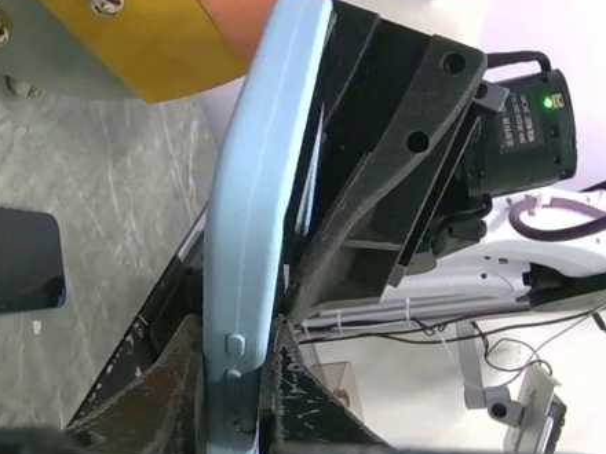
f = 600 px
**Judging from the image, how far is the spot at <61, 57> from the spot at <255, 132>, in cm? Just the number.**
32.6

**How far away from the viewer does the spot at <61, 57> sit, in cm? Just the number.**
37.0

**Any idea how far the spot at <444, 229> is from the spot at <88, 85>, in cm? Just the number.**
25.2

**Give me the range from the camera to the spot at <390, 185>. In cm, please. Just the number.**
20.0

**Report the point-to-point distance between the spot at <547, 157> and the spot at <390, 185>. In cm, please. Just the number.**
13.2

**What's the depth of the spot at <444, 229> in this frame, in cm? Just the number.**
35.9

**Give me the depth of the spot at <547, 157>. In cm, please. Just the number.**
29.6

